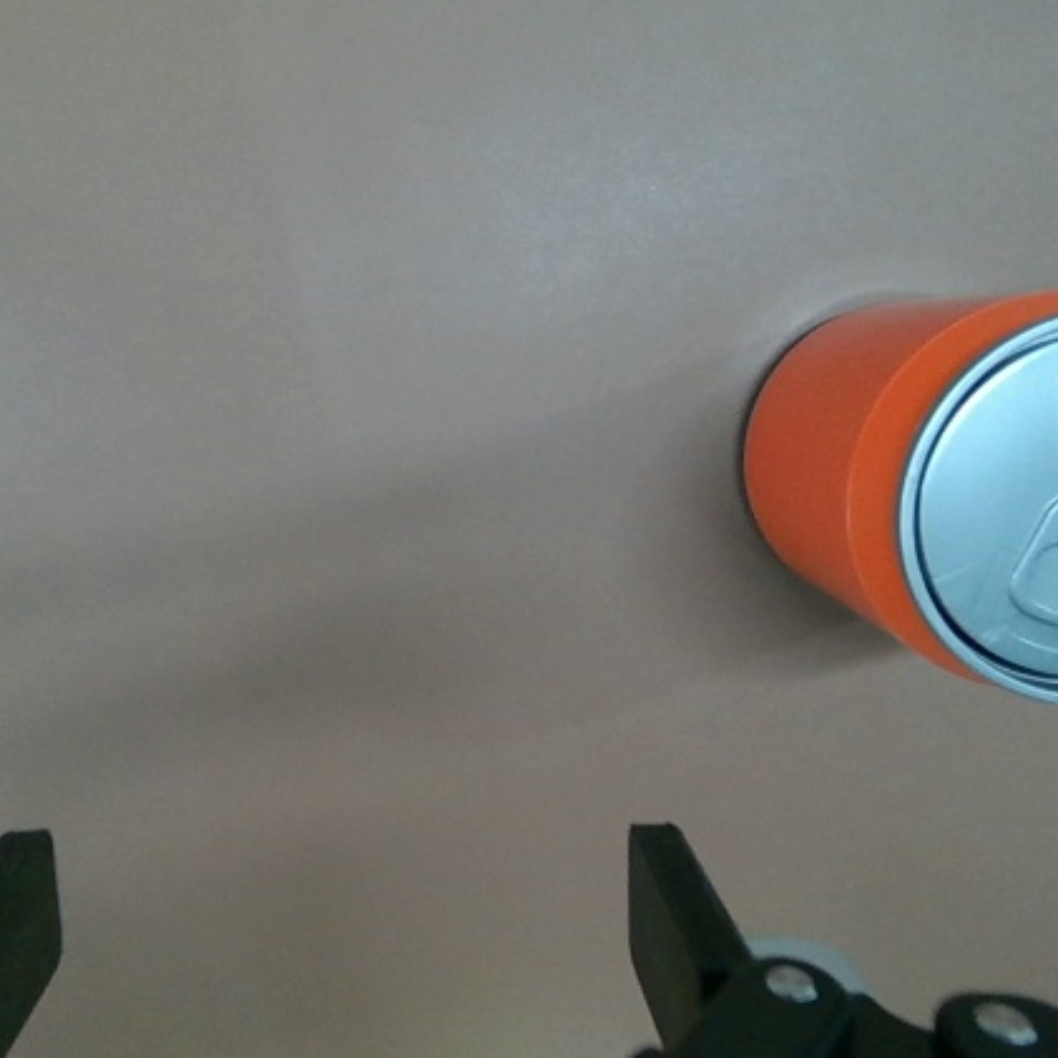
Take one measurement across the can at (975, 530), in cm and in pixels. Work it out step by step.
True size ≈ 16.2 cm
Edges: (975, 300), (975, 677)
Size in the image = 677 - 300 = 377 px
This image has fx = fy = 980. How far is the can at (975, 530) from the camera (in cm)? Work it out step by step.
Depth = focal length * true size / size in the image = 980 * 16.2 / 377 = 42.1 cm
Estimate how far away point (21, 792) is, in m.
0.662
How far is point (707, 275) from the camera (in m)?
0.574
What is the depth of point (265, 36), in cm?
56.9
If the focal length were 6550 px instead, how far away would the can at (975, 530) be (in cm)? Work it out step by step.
Depth = focal length * true size / size in the image = 6550 * 16.2 / 377 = 281.5 cm
